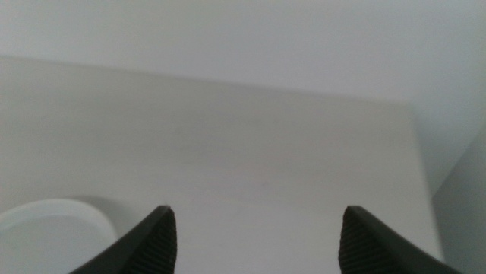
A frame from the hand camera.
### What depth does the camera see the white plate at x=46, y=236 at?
About 41.1 cm.

